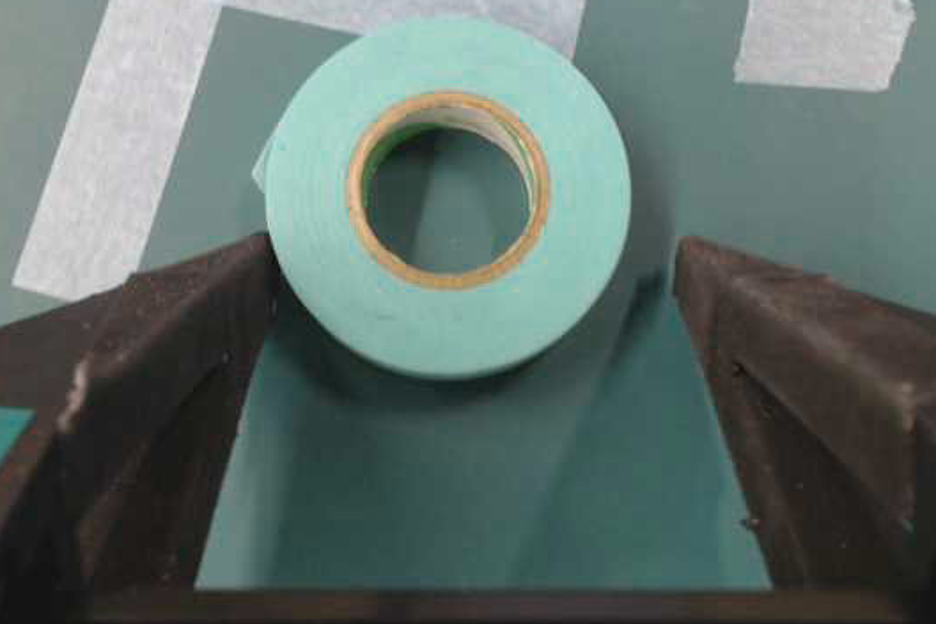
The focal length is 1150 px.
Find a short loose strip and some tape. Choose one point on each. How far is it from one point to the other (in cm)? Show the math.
Short loose strip: at (825, 34), depth ≈ 18.6 cm
Tape: at (447, 194), depth ≈ 18.0 cm
Gap in the image plane ≈ 6.6 cm
Depth gap = 18.6 - 18.0 = 0.6 cm
Straight-line distance = √(gap in the image plane² + depth gap²) = √(6.6² + 0.6²) = 6.6 cm
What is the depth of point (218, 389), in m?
0.137
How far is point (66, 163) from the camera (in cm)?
18.0
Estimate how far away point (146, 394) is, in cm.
11.0
